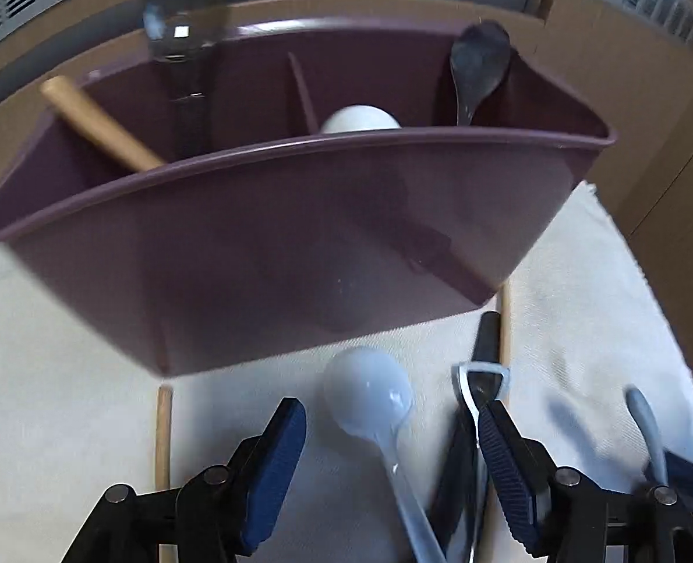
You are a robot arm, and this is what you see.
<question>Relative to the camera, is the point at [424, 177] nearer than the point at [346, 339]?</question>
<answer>yes</answer>
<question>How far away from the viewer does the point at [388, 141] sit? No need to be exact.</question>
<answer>approx. 7 cm</answer>
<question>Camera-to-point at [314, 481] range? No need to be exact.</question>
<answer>approx. 12 cm</answer>
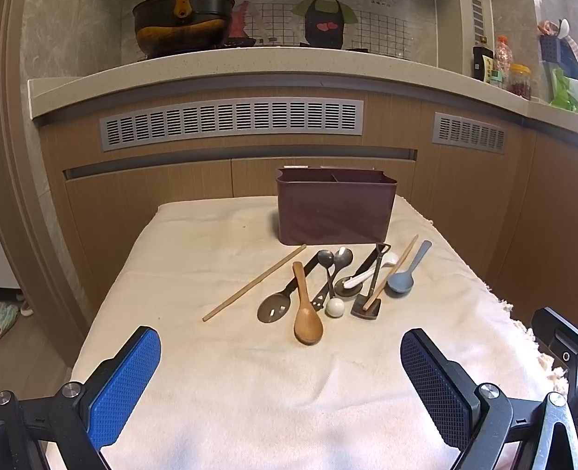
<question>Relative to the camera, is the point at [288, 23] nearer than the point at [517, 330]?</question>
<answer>no</answer>
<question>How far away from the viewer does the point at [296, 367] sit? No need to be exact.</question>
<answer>approx. 25 cm</answer>
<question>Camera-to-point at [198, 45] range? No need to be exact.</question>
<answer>approx. 63 cm</answer>
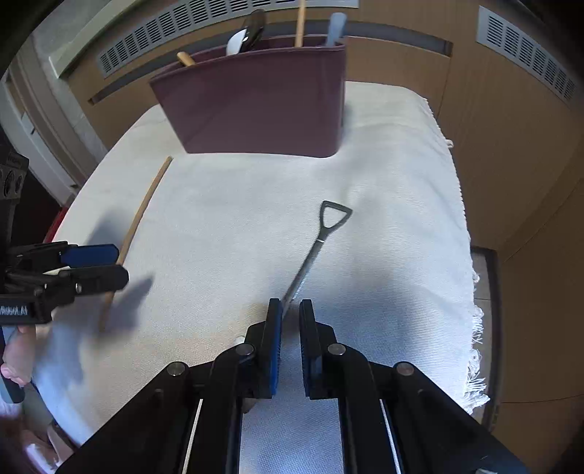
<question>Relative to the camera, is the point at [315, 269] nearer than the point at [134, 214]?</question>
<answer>yes</answer>
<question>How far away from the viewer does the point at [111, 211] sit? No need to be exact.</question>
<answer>approx. 20 cm</answer>
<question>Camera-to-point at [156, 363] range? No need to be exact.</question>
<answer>approx. 12 cm</answer>
